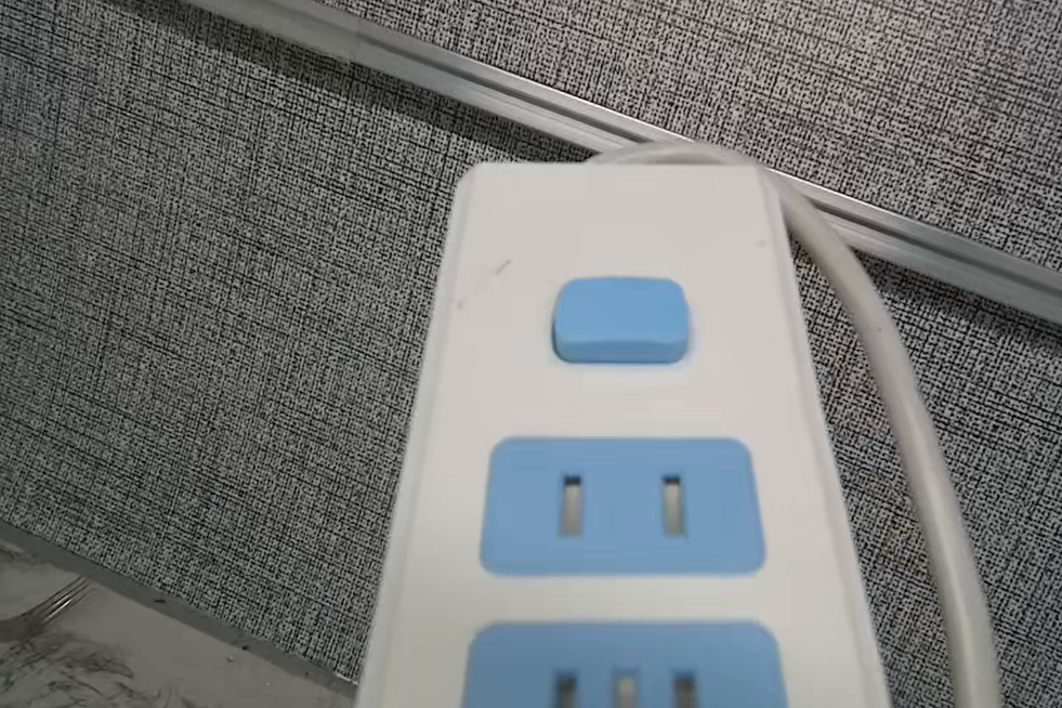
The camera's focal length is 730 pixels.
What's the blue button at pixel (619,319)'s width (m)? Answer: Looks like 0.012 m.
